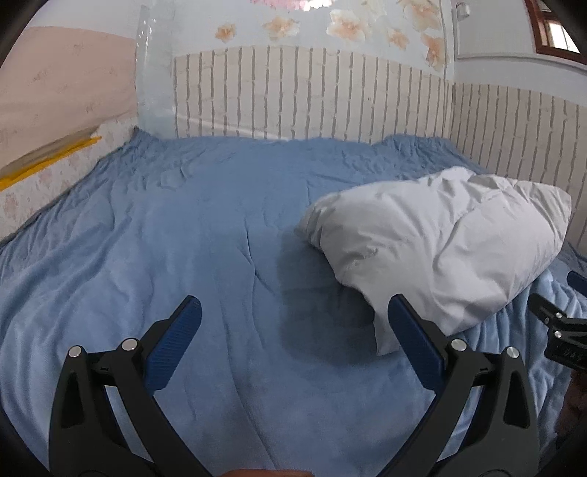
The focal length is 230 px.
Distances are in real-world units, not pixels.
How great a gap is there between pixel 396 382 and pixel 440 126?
1.621 m

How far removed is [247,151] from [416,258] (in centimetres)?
85.4

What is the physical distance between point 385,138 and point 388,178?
2.075ft

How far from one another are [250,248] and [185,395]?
239 mm

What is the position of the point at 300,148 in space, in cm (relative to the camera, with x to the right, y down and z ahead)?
(3.4, -39.4, 98.2)

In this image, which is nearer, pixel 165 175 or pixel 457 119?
pixel 165 175

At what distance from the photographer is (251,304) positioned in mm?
250

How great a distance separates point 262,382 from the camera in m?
0.168

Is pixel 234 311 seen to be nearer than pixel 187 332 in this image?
No

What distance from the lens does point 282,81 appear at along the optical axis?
41.47 inches

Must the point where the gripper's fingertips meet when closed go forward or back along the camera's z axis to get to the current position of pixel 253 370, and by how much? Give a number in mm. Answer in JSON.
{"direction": "forward", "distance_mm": 47}

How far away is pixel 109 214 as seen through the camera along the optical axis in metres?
0.394

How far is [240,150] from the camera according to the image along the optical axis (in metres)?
0.909

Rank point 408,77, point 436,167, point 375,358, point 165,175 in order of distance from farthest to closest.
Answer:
point 408,77
point 436,167
point 165,175
point 375,358

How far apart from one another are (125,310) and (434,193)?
0.396 meters

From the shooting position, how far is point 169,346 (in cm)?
7.3

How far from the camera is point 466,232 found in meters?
0.208

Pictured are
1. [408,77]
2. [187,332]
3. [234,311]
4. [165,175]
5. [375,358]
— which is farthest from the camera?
[408,77]

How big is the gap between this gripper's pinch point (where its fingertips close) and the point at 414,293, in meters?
0.104

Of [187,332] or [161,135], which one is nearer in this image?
[187,332]

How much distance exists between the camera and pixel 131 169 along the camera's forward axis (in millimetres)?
723

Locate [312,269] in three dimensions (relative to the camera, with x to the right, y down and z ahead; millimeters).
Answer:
(27, 49, 313)

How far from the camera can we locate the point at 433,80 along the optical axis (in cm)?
100.2

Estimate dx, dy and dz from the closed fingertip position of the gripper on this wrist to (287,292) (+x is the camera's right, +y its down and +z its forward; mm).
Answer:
(-7, 36, 142)

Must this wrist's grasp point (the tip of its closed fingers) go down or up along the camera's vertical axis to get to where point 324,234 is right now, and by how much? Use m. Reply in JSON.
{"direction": "up", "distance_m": 0.035}

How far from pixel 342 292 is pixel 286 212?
0.767ft

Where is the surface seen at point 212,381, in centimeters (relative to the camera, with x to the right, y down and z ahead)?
(-7.2, 13.0, 16.0)
